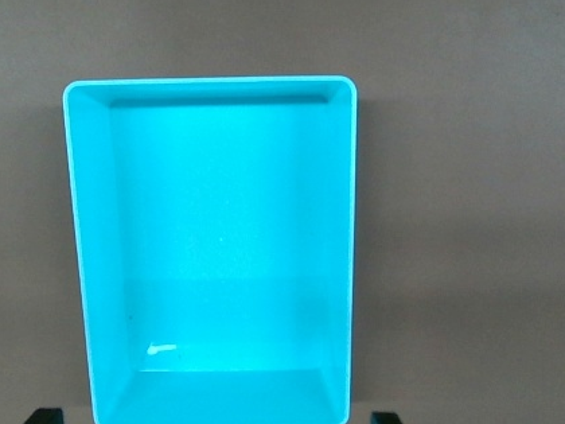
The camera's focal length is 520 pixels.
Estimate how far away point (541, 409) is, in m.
0.578
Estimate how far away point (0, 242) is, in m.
0.544
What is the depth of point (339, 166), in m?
0.458
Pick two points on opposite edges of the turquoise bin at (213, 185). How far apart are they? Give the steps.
Actual span ≈ 23.7 cm
Edge pixels: (79, 255), (352, 251)
Span in pixels = √((352 - 79)² + (255 - 251)²) = 273 px
